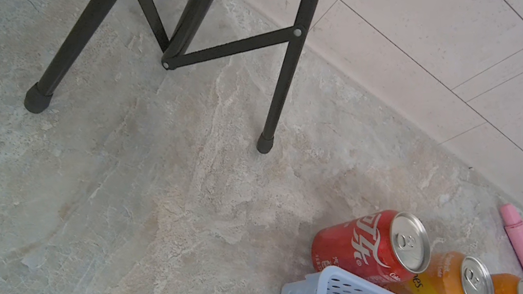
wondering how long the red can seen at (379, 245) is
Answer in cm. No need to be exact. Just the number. 12
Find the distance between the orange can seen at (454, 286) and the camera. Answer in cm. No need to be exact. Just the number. 34
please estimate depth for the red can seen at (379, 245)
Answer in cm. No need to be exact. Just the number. 31
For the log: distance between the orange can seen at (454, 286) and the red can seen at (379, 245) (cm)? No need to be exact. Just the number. 10
